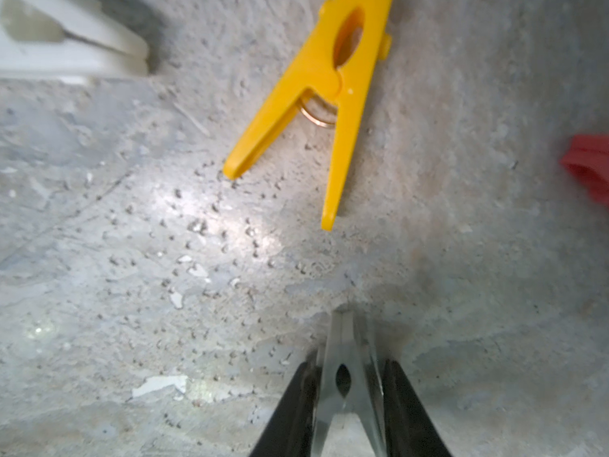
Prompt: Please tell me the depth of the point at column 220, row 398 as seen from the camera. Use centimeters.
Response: 10.7cm.

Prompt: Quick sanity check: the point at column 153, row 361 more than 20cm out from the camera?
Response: No.

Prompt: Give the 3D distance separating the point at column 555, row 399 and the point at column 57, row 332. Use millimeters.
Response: 177mm.

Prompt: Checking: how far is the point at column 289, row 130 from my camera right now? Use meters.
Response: 0.076m.

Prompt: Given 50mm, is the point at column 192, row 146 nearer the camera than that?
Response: No.

